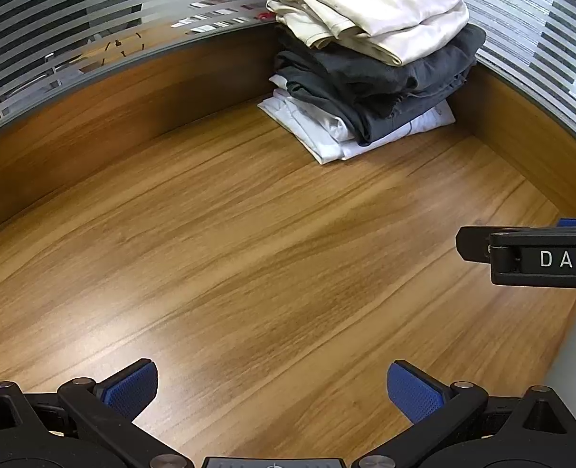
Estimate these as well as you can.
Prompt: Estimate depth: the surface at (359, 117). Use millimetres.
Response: 456

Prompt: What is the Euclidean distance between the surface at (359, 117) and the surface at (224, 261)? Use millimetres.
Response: 269

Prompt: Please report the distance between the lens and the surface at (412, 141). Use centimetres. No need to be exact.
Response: 51

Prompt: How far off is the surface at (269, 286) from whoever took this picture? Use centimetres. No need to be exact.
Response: 34

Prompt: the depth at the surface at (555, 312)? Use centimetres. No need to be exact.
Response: 33

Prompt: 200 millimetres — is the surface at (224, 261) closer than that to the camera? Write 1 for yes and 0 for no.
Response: 0

